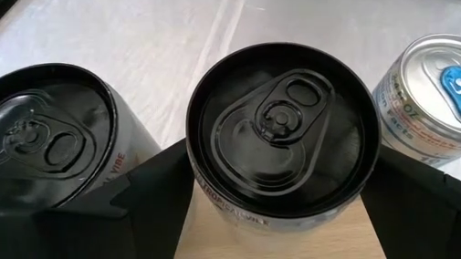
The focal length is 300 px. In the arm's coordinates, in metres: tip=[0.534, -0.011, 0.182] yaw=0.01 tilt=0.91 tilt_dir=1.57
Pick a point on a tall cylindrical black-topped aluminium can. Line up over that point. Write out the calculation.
Tall cylindrical black-topped aluminium can: at (282, 136)
Going straight down, the gripper lands at: (270, 149)
Offset right in the image ~ 0.001 m
Offset up in the image ~ -0.006 m, ignoring height (the point only appears above the landing spot because of the viewpoint)
Image right, in the arm's axes = (cos(yaw), sin(yaw)) = (cos(0.01), sin(0.01)) = (1.000, 0.010)
Image up, in the arm's axes = (-sin(yaw), cos(yaw)) = (-0.010, 1.000)
Move = offset right * image right + offset up * image up = 0.001 * (1.000, 0.010) + (-0.006) * (-0.010, 1.000) = (0.001, -0.006) m
Target = tip + move = (0.534, -0.011) + (0.001, -0.006) = (0.535, -0.017) m
Distance to move = sqrt(0.001**2 + (-0.006)**2) = 0.006 m
Lined up before moving (within 0.02 m)? 0.006 < 0.02, so yes
